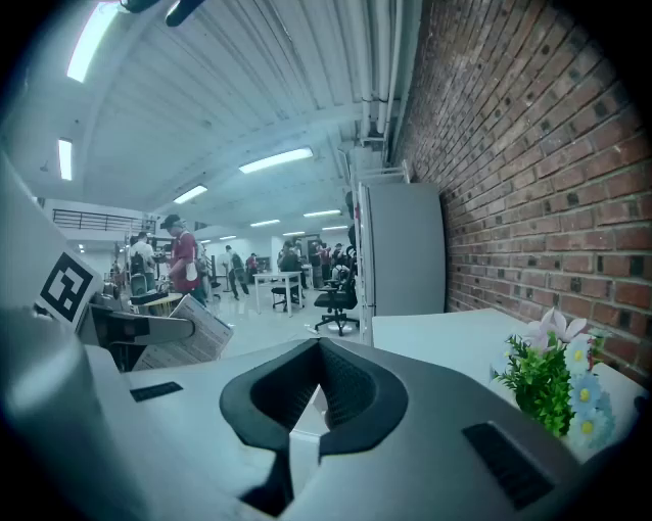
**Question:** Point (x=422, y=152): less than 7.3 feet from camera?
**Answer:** yes

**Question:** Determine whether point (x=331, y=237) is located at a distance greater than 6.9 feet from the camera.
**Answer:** yes

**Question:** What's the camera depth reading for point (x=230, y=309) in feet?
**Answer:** 9.6 feet

